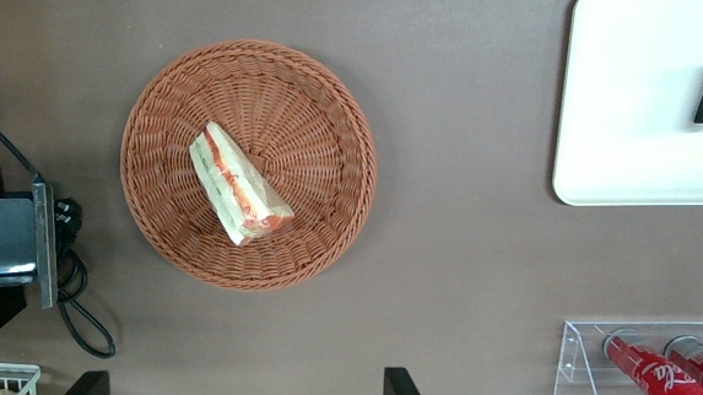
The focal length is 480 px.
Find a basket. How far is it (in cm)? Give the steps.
Pixel: (282, 106)
Endpoints: (122, 164), (376, 164)
Size in pixels = 376 - 122 = 254 px
Actual size ≈ 29.0 cm
Distance = focal length · actual size / size in pixels = 480 · 29.0 / 254 = 54.8 cm
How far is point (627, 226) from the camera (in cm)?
61.5
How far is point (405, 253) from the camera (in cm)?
62.6
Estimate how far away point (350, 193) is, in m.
0.570
